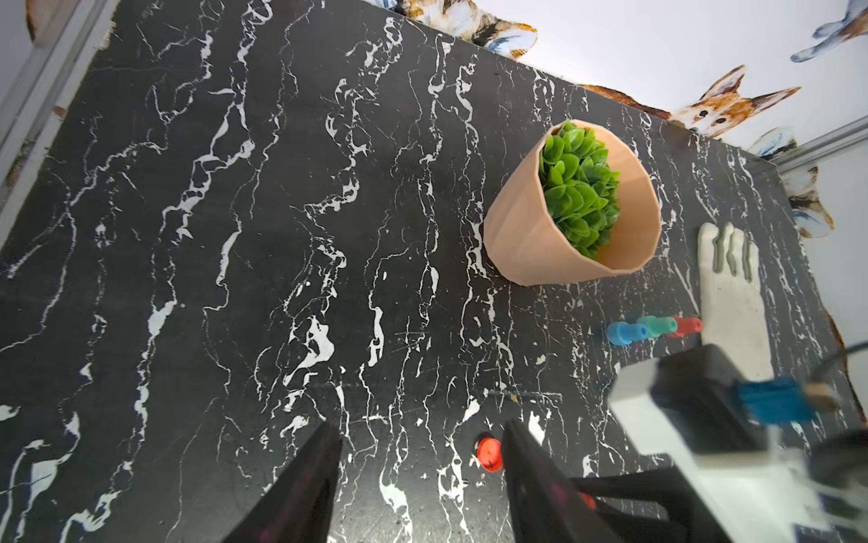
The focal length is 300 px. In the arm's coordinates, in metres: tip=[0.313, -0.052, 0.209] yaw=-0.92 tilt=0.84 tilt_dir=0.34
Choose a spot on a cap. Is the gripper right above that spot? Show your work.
Cap: pixel (489, 453)
Where the gripper would land: (353, 396)
Error right in the image ≈ 0.130 m
Error up in the image ≈ -0.052 m
Image right, in the arm's axes = (cos(yaw), sin(yaw)) = (cos(-0.92), sin(-0.92)) = (0.606, -0.796)
Image up, in the arm's axes = (-sin(yaw), cos(yaw)) = (0.796, 0.606)
Move = error right × image right + error up × image up = 0.130 × (0.606, -0.796) + (-0.052) × (0.796, 0.606) = (0.037, -0.135) m
New position = tip + move = (0.313, -0.052) + (0.037, -0.135) = (0.350, -0.187) m
Distance to move = √(0.037² + (-0.135)²) = 0.140 m
Lined up (within 0.02 m)? 0.140 ≥ 0.02, so no
